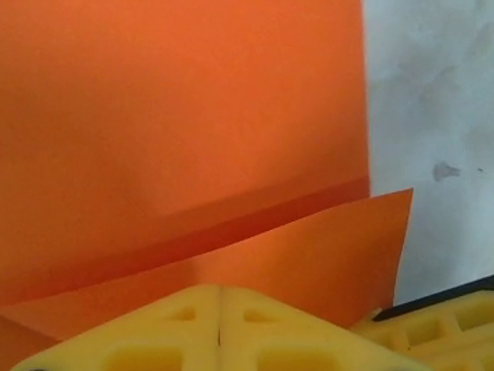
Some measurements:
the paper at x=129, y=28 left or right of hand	left
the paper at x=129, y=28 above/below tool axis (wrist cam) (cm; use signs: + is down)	-4.4
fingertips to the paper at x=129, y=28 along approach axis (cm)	2.3
